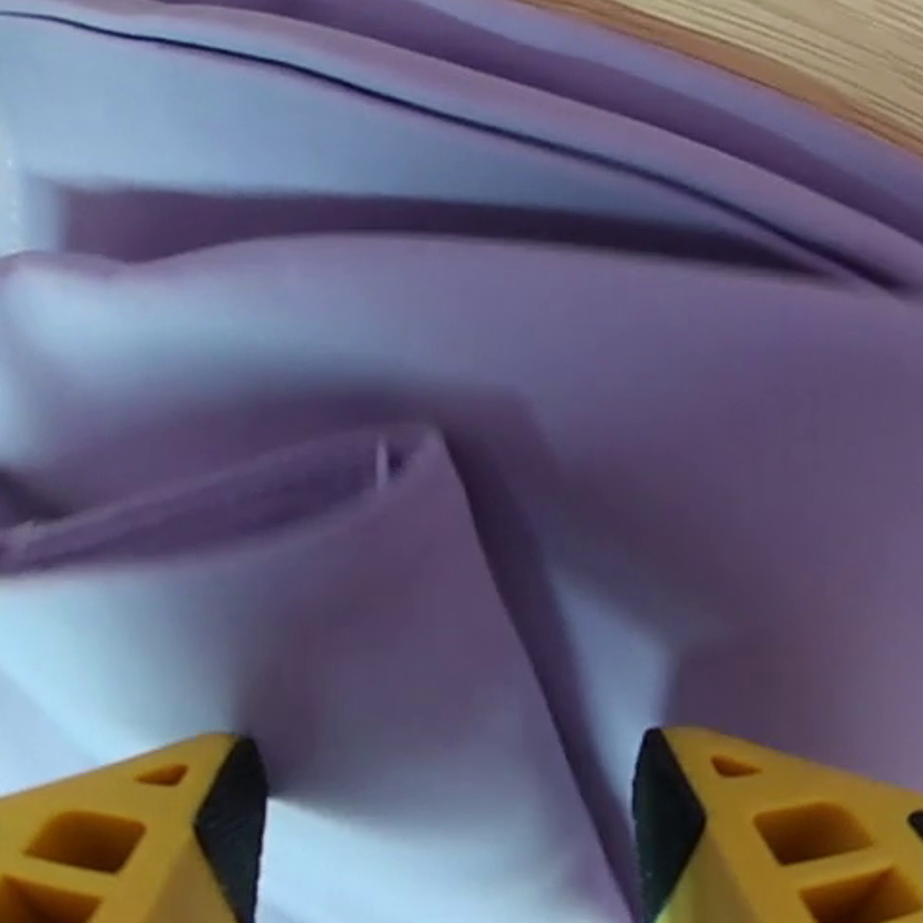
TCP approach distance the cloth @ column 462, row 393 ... 1.2 inches.
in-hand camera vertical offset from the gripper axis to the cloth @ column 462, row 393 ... Up: 1.4 inches.
